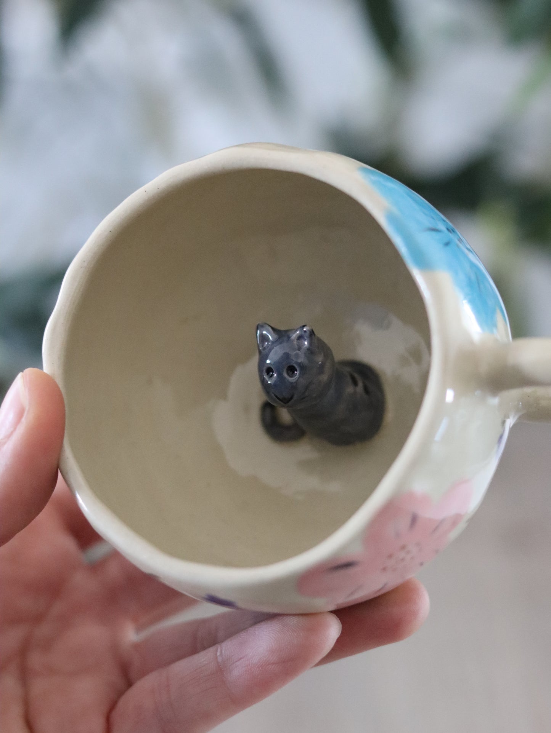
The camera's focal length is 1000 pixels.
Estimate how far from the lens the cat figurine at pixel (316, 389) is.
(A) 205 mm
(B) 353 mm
(A) 205 mm
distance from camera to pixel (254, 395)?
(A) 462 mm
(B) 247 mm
(B) 247 mm
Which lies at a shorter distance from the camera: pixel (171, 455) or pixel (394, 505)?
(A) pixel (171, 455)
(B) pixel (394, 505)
(B) pixel (394, 505)
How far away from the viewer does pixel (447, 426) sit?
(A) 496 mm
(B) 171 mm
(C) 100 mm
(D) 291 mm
(B) 171 mm
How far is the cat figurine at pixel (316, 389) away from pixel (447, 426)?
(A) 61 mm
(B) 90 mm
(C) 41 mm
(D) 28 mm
(C) 41 mm
